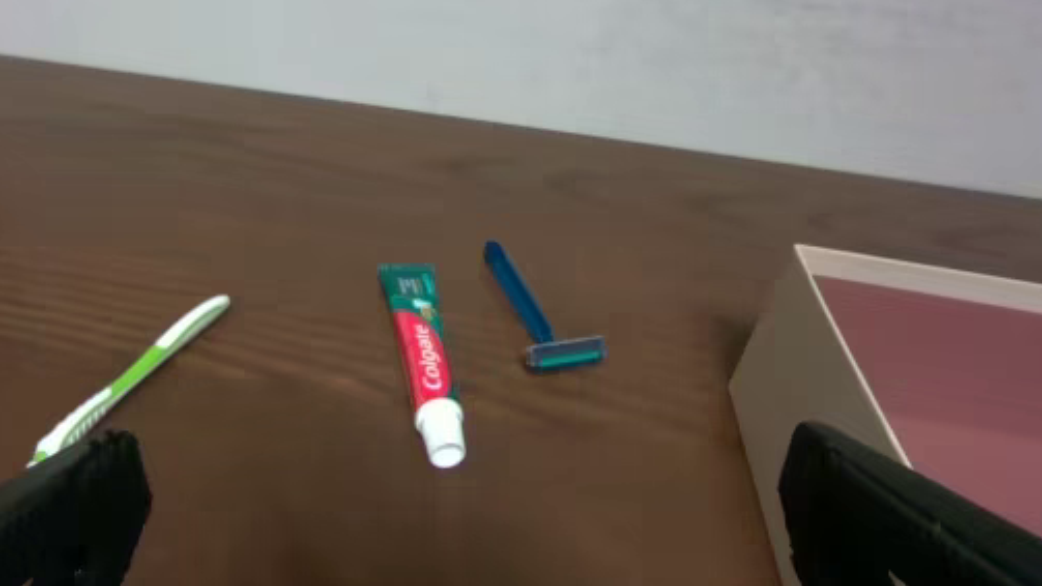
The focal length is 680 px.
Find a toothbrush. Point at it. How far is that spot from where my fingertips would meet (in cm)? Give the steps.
Where the fingertips would meet: pixel (442, 461), depth ≈ 9.5 cm
Toothbrush: pixel (129, 379), depth ≈ 31.1 cm
Ahead = object depth − fingertip depth = 31.1 − 9.5 = 21.6 cm
Right of the fingertips ≈ -14.8 cm
Down from the fingertips ≈ 3.9 cm
Total distance = √(ahead² + right² + down²) = √(21.6² + (-14.8)² + 3.9²) = 26.5 cm
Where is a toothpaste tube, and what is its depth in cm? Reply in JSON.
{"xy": [423, 363], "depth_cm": 32.6}
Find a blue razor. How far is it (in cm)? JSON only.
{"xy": [531, 307], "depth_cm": 38.2}
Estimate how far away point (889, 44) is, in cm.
54.8
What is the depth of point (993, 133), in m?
0.578
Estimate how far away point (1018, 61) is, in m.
0.545
